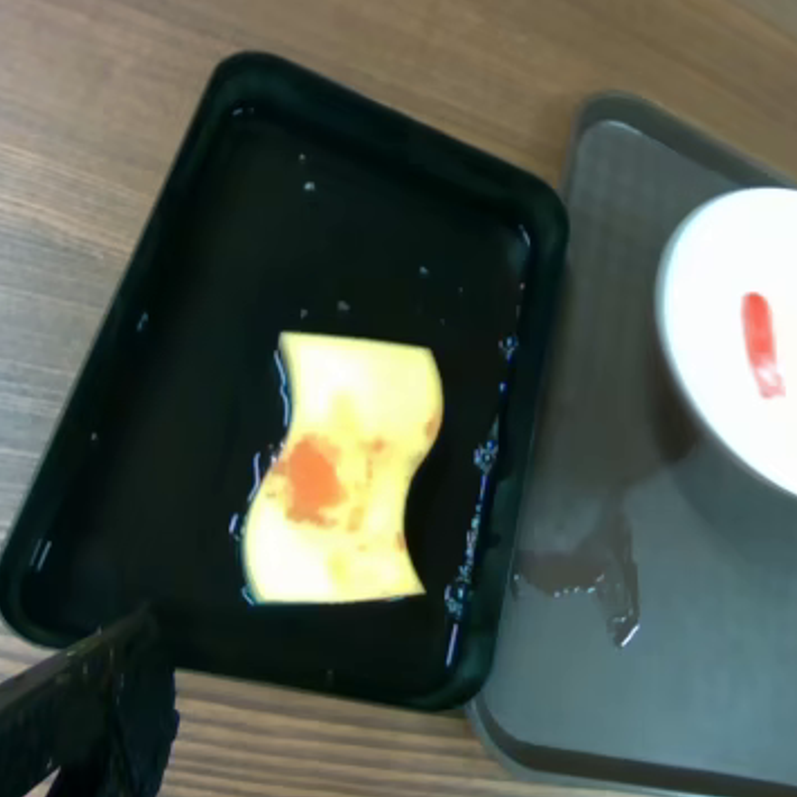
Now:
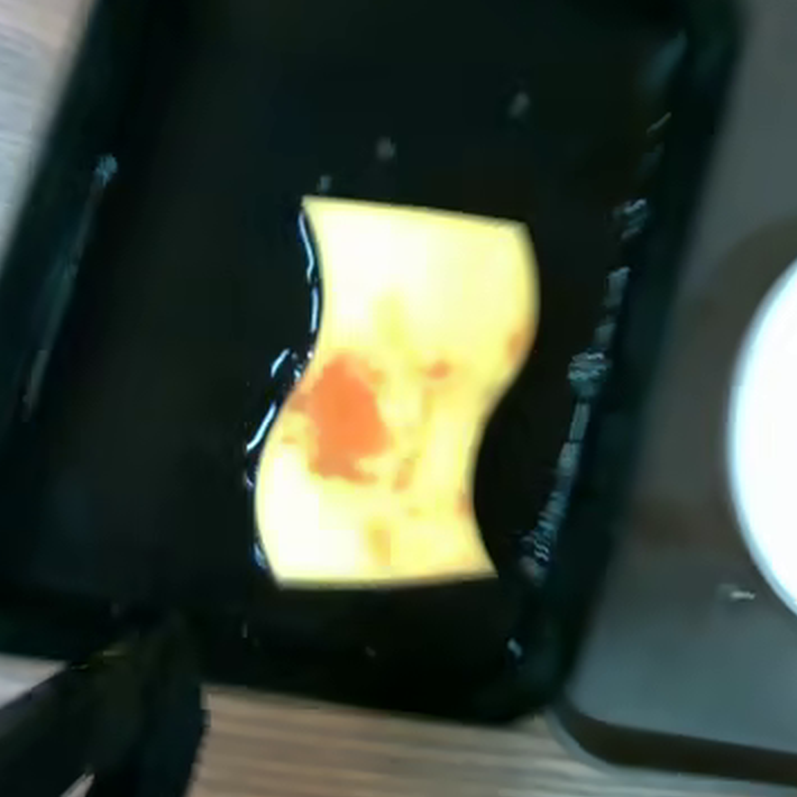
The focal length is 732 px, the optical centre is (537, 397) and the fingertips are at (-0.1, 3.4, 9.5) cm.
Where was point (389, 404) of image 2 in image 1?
[343, 469]
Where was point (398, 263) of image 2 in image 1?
[346, 373]
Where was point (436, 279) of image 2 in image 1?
[372, 384]
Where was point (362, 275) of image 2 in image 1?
[321, 381]
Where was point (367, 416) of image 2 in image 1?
[327, 478]
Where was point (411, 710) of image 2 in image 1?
[367, 699]
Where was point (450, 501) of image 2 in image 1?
[389, 539]
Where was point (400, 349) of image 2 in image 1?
[350, 431]
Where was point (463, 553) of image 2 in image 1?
[400, 578]
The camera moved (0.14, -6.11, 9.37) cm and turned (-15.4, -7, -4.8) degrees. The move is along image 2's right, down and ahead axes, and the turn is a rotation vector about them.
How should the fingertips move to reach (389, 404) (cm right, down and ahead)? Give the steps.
Same point in image 1: (343, 469)
Lens distortion: small
With the camera's turn undone = (343, 469) rotated by (15.4, 7, 4.8) degrees = (438, 259)
Parallax in y = 259 − 404 = -145 px
Pixels from centre = 259 − 397 = -138 px
Depth = (focal length × move down − pixels from centre × move ahead) ÷ parallax = (732 × (-6.11) − (-138) × 9.37) ÷ (-145) = (-4472.52 − (-1293.06)) ÷ (-145) = -3179.46 ÷ (-145) = 21.9 cm
Right of the camera = (x − centre x) × depth ÷ focal length = (389 − 537) × 21.9 ÷ 732 = -4.4 cm
Down from the camera = (y − centre y) × depth ÷ focal length = (404 − 397) × 21.9 ÷ 732 = 0.2 cm
From the fingertips = (right, down, depth) − fingertips = (-4.4, 0.2, 21.9) − (-0.1, 3.4, 9.5) = (-4.3, -3.2, 12.4) cm
If I closed now, would that point be between the fingertips? no
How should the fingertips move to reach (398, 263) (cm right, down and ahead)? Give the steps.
Same point in image 1: (346, 373)
Lens distortion: small
With the camera's turn undone = (346, 373) rotated by (15.4, 7, 4.8) degrees = (444, 160)
Parallax in y = 160 − 263 = -103 px
Pixels from centre = 160 − 397 = -237 px
Depth = (focal length × move down − pixels from centre × move ahead) ÷ parallax = (732 × (-6.11) − (-237) × 9.37) ÷ (-103) = (-4472.52 − (-2220.69)) ÷ (-103) = -2251.83 ÷ (-103) = 21.9 cm
Right of the camera = (x − centre x) × depth ÷ focal length = (398 − 537) × 21.9 ÷ 732 = -4.2 cm
Down from the camera = (y − centre y) × depth ÷ focal length = (263 − 397) × 21.9 ÷ 732 = -4.0 cm
From the fingertips = (right, down, depth) − fingertips = (-4.2, -4.0, 21.9) − (-0.1, 3.4, 9.5) = (-4.1, -7.4, 12.4) cm
If I closed now, would that point be between the fingertips? no
